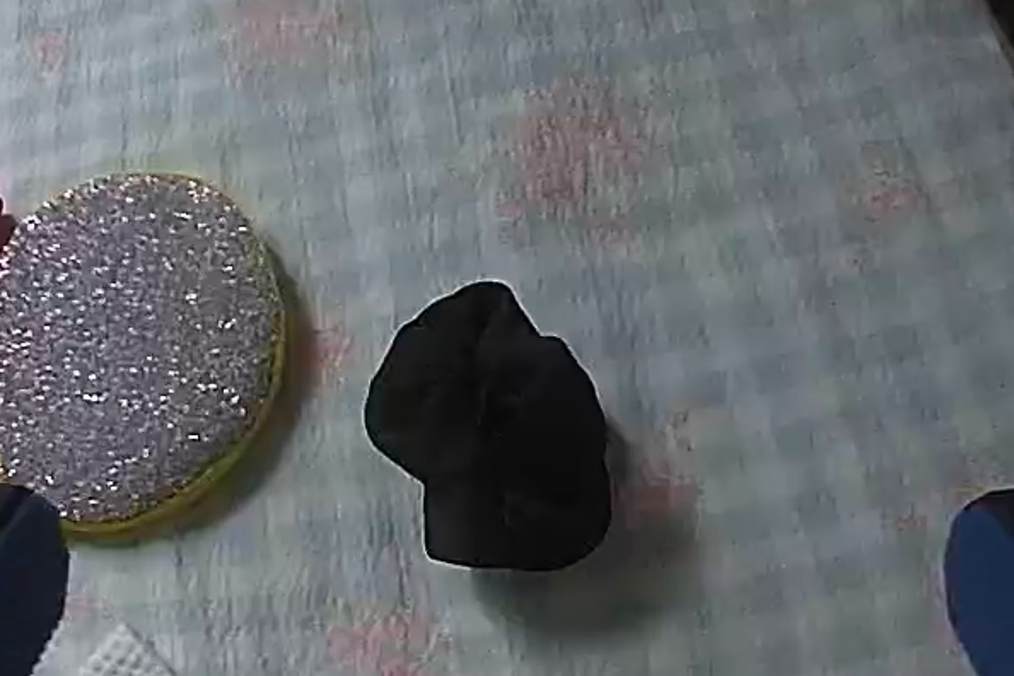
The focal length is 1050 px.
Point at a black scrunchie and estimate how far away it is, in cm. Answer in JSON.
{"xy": [497, 429], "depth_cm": 22.5}
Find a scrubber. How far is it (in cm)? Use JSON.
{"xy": [130, 361], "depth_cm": 28.0}
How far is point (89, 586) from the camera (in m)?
0.269
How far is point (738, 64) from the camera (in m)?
0.312
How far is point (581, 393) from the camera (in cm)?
22.9
